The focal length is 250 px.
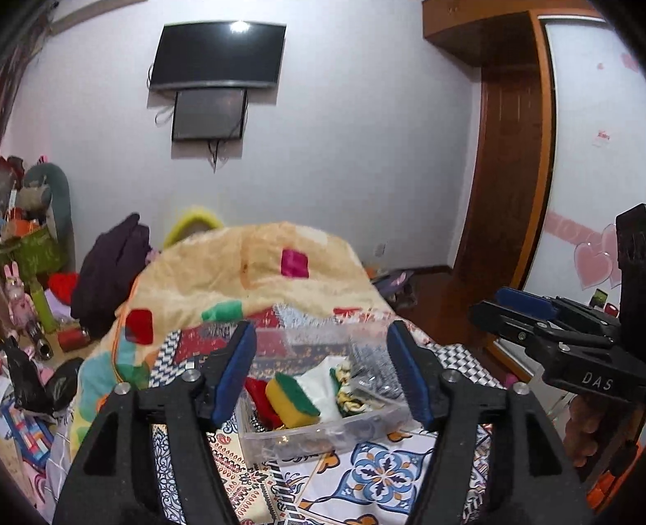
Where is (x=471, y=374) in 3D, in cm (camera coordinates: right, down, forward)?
(26.6, 20.0, 36.5)

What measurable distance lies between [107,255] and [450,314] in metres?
1.932

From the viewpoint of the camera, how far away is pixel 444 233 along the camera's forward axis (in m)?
2.109

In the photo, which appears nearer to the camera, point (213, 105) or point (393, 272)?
point (213, 105)

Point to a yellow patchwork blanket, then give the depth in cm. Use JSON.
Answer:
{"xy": [256, 267], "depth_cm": 67.5}

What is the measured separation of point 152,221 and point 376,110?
5.141 ft

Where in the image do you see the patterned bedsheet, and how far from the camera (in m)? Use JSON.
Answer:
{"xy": [376, 473], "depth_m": 0.200}

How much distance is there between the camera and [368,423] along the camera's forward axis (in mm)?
214

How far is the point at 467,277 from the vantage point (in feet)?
6.697

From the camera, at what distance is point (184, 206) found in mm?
1272

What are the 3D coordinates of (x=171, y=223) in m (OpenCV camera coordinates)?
(-0.882, -0.227, 1.278)

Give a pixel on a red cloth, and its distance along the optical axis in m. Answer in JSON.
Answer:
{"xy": [256, 393], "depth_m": 0.225}

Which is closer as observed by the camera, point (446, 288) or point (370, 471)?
point (370, 471)

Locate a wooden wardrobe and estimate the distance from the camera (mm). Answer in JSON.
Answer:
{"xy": [512, 160], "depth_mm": 1460}

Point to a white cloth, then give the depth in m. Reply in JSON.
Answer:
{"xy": [322, 386], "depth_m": 0.269}

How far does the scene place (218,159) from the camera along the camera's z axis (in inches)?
48.92

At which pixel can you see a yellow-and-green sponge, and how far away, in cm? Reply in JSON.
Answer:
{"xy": [291, 401], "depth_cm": 21.9}

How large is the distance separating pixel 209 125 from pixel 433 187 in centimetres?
167.8

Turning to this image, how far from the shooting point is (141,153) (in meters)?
1.046

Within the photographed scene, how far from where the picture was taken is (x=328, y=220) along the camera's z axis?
1646 mm

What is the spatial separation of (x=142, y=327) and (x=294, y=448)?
474 millimetres

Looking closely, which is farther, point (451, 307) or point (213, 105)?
point (451, 307)

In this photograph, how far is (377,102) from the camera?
1413 millimetres
